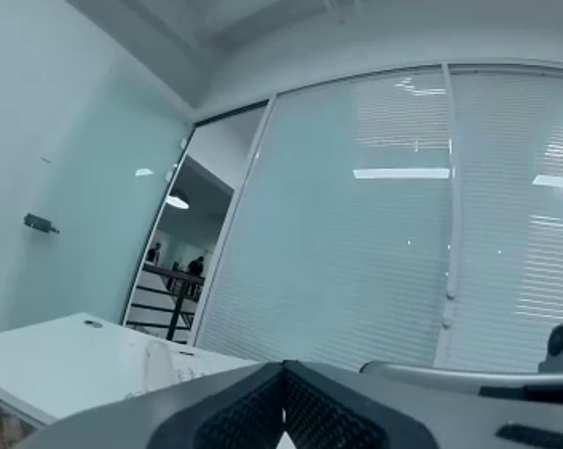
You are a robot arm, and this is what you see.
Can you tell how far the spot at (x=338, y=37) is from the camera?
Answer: The depth is 132 centimetres.
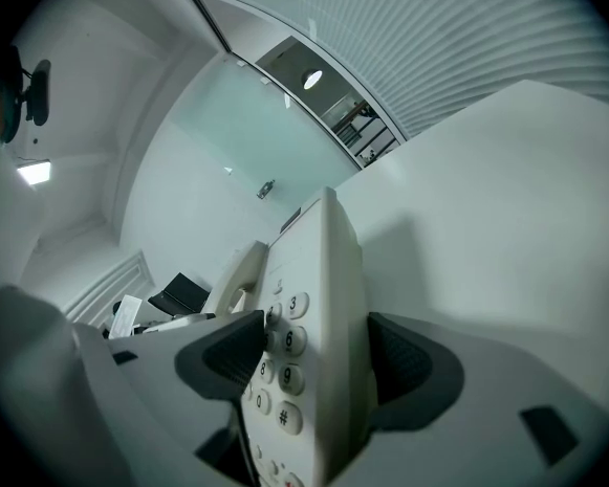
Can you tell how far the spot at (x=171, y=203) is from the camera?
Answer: The depth is 137 centimetres.
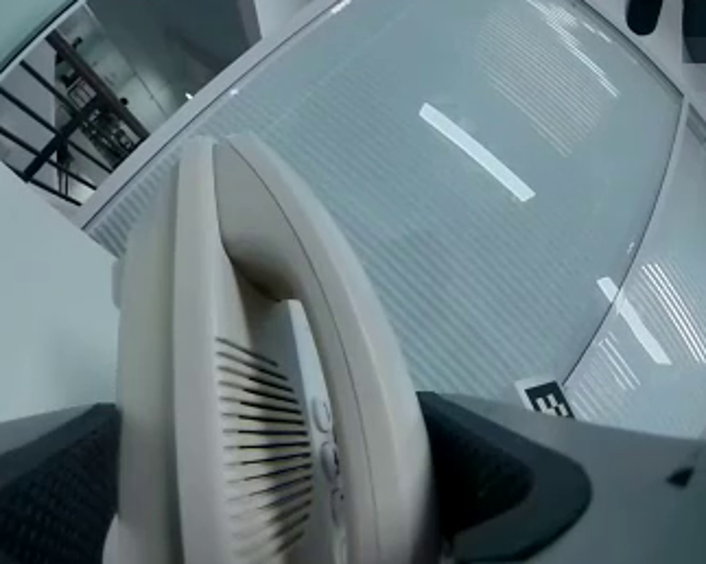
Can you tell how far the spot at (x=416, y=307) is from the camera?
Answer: The depth is 68 centimetres.
